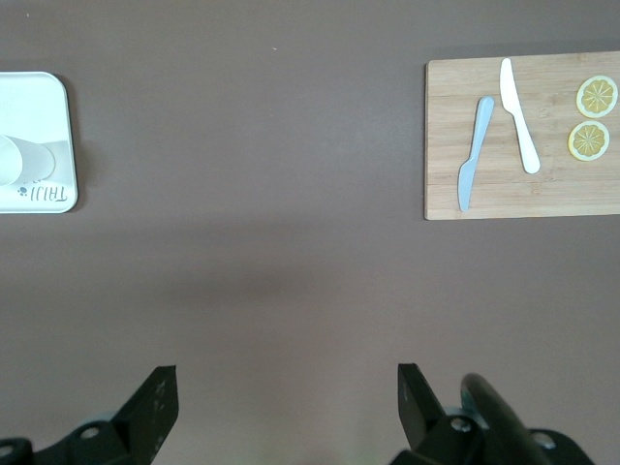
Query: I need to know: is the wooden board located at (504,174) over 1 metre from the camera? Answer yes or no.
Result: no
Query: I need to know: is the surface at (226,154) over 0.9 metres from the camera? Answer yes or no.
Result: no
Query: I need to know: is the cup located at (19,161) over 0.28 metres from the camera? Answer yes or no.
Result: yes
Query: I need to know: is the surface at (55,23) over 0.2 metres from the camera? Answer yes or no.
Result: yes
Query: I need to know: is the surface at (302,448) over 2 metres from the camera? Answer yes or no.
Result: no
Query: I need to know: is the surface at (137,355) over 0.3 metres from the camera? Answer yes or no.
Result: yes
